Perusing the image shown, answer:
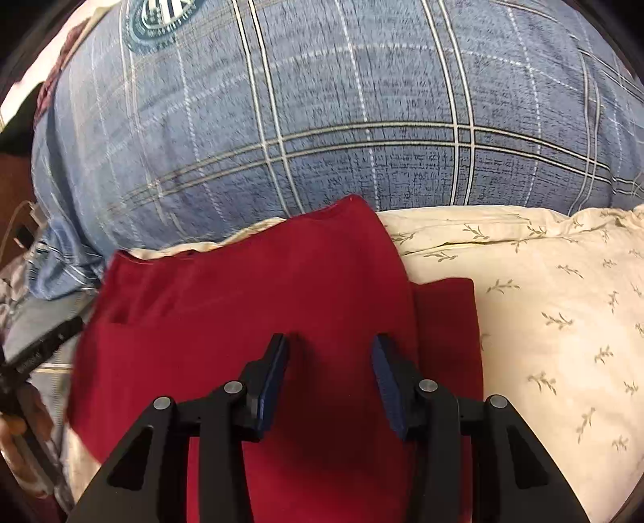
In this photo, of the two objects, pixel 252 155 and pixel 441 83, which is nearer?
pixel 441 83

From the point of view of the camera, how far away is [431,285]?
135 millimetres

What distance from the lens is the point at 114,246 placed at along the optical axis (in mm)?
276

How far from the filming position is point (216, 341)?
0.134 m

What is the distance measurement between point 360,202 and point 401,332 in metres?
0.100

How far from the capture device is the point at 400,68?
13.2cm

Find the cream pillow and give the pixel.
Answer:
(556, 314)

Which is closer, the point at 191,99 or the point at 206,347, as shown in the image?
the point at 206,347

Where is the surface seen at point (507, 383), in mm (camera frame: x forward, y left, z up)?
(103, -103, -62)

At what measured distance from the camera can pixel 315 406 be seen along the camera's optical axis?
10.6 centimetres

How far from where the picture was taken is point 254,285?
15.5 cm

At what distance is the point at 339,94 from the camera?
0.153 m

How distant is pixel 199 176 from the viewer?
204 mm

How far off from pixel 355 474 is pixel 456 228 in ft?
0.615

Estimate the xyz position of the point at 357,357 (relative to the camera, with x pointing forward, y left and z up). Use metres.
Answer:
(0.115, -0.015, -0.040)

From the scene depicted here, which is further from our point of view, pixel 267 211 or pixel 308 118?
pixel 267 211

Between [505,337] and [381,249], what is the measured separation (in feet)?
0.321

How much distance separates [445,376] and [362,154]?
0.167 m
